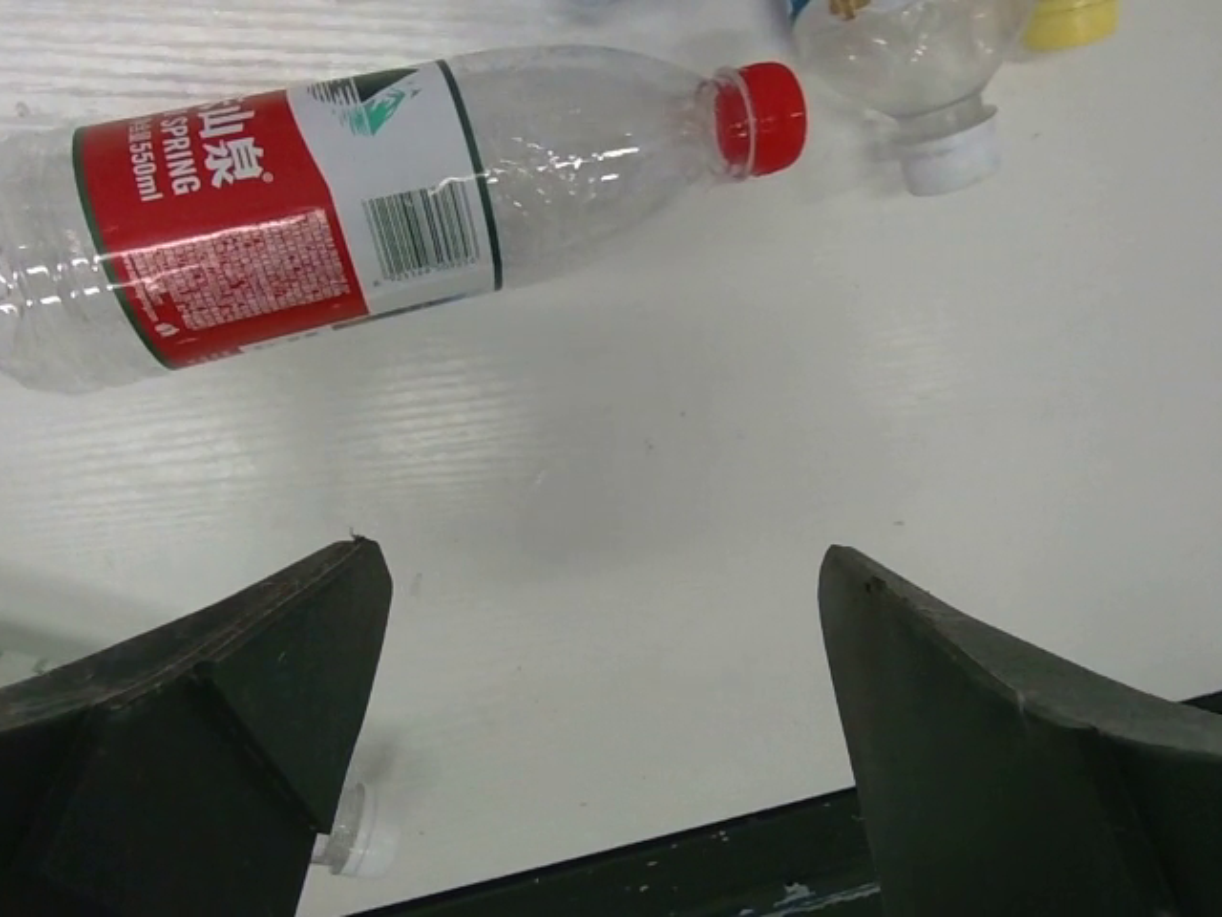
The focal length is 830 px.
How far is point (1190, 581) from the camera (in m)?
0.438
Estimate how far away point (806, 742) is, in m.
0.395
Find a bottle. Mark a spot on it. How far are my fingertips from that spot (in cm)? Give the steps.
Where the fingertips would meet: pixel (599, 560), depth ≈ 14.9 cm
Bottle: pixel (161, 239), depth ≈ 19.1 cm
Forward = object depth - fingertip depth = 19.1 - 14.9 = 4.2 cm
Right of the fingertips ≈ -10.4 cm
Down from the fingertips ≈ -7.0 cm
Distance = √(forward² + right² + down²) = √(4.2² + (-10.4)² + (-7.0)²) = 13.2 cm
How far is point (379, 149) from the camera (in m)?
0.200
